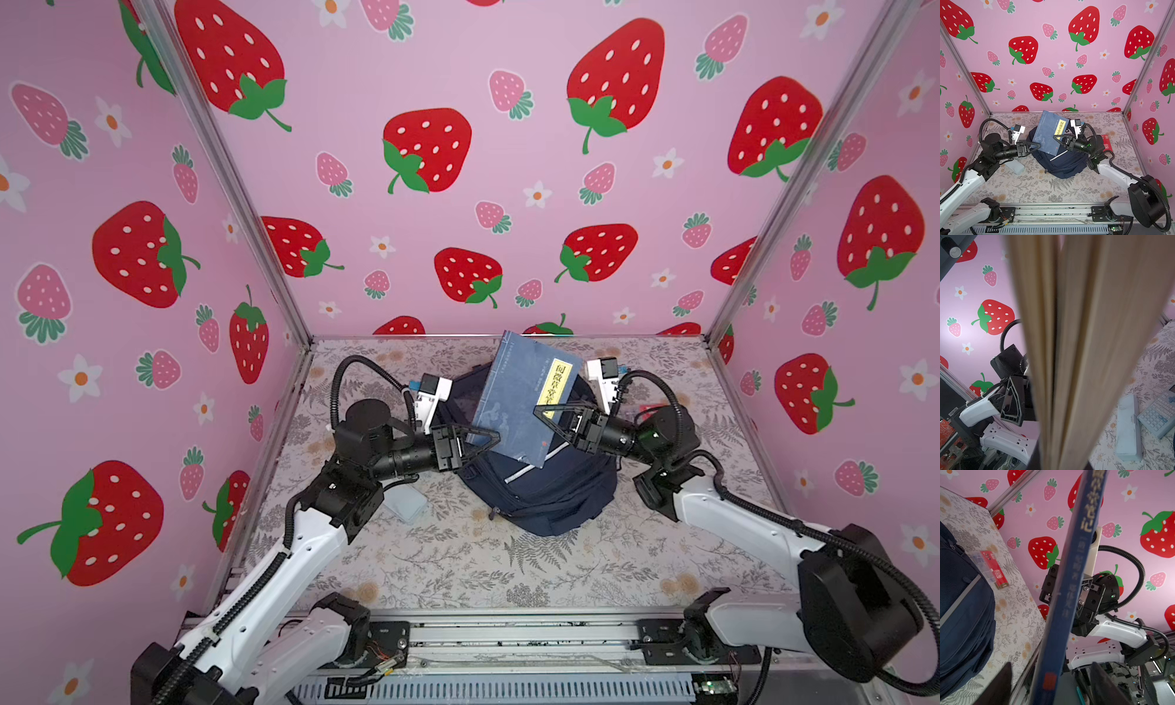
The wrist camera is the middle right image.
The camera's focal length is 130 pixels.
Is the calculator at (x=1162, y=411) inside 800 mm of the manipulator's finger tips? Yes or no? Yes.
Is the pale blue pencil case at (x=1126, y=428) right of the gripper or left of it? Right.
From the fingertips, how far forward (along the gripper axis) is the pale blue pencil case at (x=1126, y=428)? 0.194 m.
